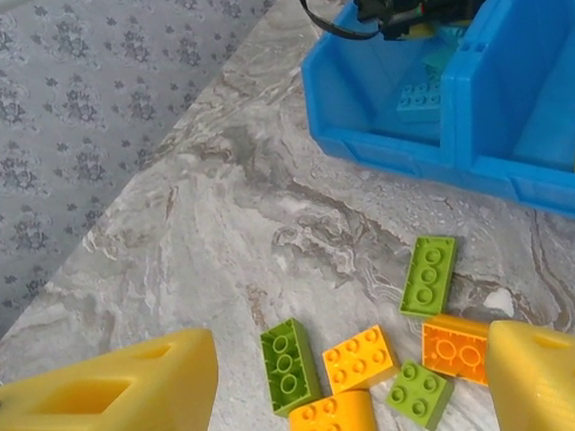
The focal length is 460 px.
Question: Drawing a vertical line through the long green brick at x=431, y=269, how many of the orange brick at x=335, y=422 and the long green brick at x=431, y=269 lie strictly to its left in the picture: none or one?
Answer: one

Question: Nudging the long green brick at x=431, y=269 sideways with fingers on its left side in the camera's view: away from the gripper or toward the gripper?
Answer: away from the gripper

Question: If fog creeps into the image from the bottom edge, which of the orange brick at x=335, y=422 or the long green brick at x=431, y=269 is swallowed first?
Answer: the orange brick

